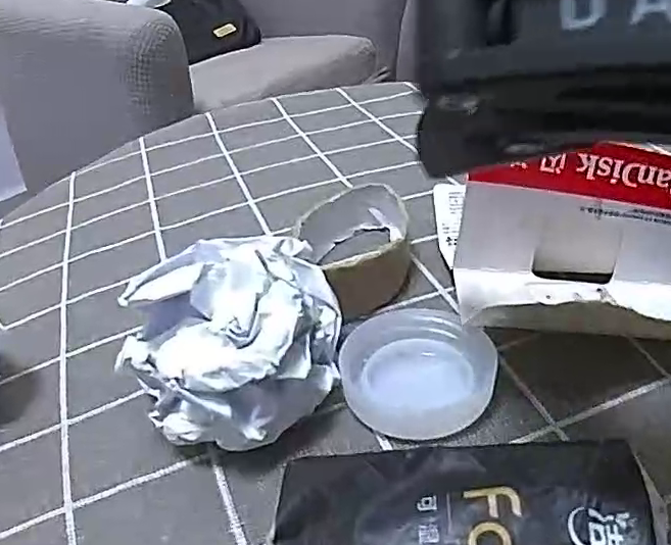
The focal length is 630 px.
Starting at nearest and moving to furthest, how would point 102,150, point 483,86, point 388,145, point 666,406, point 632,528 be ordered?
1. point 483,86
2. point 632,528
3. point 666,406
4. point 388,145
5. point 102,150

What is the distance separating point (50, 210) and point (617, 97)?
27.6 centimetres

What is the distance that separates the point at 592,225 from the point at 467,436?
0.07m

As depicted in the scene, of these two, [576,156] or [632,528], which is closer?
[632,528]

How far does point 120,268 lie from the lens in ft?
0.75

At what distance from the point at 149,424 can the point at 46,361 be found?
55mm

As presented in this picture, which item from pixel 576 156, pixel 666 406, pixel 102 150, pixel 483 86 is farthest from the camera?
pixel 102 150

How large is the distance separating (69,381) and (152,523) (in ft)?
0.21

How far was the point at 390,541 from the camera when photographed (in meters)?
0.10

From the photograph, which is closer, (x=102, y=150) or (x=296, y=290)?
(x=296, y=290)

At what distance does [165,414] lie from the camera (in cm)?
14.0

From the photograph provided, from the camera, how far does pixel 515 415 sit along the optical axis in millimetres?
146

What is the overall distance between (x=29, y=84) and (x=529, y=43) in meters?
1.06

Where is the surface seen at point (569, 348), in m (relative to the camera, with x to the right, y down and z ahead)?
(0.065, 0.020, 0.165)

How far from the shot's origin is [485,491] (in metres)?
0.10

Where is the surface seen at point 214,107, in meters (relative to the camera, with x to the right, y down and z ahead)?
(-0.183, -0.250, 0.906)

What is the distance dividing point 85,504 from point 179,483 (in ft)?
0.08

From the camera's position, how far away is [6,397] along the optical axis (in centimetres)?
17.6

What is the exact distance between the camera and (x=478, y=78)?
67mm

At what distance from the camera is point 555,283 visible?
17.9cm

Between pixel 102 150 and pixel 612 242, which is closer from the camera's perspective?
pixel 612 242

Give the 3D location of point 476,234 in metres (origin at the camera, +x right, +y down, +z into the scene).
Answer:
(0.039, -0.011, 0.176)

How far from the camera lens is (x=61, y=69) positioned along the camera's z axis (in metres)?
0.84
